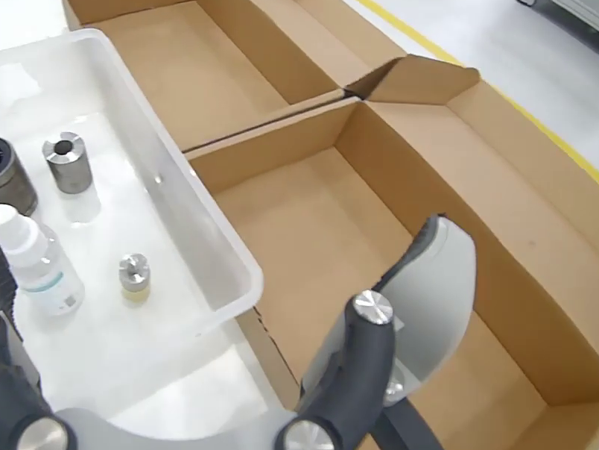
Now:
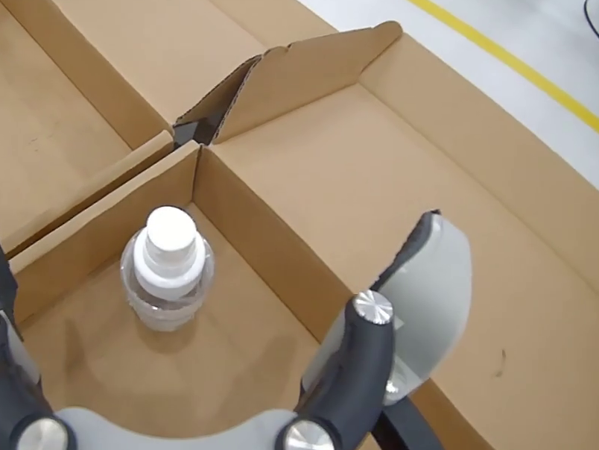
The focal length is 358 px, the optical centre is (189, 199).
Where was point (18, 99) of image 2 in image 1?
[224, 72]
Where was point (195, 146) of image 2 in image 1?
[355, 99]
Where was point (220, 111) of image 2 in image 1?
[368, 89]
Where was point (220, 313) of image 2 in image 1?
[348, 209]
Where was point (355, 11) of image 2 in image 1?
hidden
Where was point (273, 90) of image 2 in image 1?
[402, 82]
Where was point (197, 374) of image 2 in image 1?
[332, 236]
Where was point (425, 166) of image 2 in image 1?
[489, 158]
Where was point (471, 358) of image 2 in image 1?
[512, 237]
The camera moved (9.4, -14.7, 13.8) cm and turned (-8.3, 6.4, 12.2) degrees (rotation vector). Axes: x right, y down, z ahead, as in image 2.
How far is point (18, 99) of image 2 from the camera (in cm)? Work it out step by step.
In image 1: (224, 72)
Lens distortion: small
Corrected for the turn = (224, 72) rotated by (8.3, -6.4, -12.2) degrees = (150, 10)
Disparity in x = 150 - 18 = 132 px
Pixels from centre = 150 - 189 = -39 px
Depth = (focal length · move right - pixels from centre · move ahead) / disparity = (358 · 9.4 - (-39) · 13.8) / 132 = (3365.2 - (-538.2)) / 132 = 3903.4 / 132 = 29.6 cm
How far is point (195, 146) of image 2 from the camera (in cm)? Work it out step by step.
In image 1: (355, 99)
Lens distortion: small
Corrected for the turn = (355, 99) rotated by (8.3, -6.4, -12.2) degrees = (287, 16)
Disparity in y = 16 - 146 = -130 px
Pixels from centre = 16 - 199 = -183 px
Depth = (focal length · move down - pixels from centre · move ahead) / disparity = (358 · (-14.7) - (-183) · 13.8) / (-130) = (-5262.6 - (-2525.4)) / (-130) = -2737.2 / (-130) = 21.1 cm
